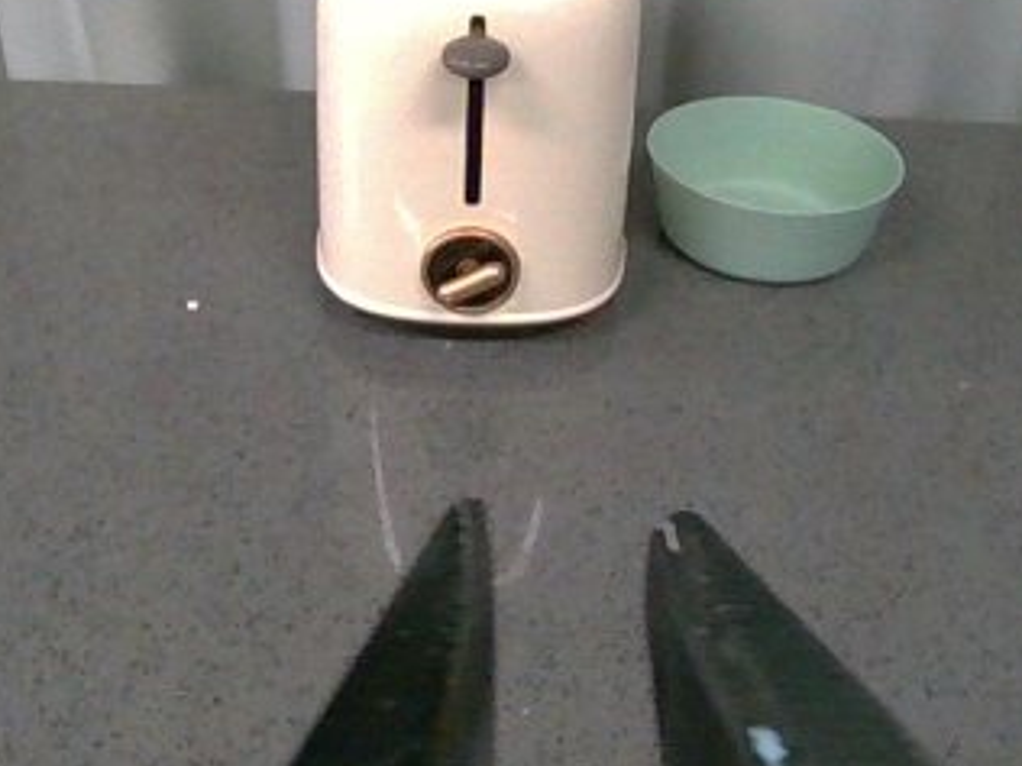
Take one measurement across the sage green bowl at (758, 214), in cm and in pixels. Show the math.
Actual span ≈ 11.6 cm
Edges: (658, 190), (894, 190)
Apparent span = 894 - 658 = 236 px
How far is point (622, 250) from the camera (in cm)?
56.4
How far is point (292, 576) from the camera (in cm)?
43.5
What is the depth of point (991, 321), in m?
0.574
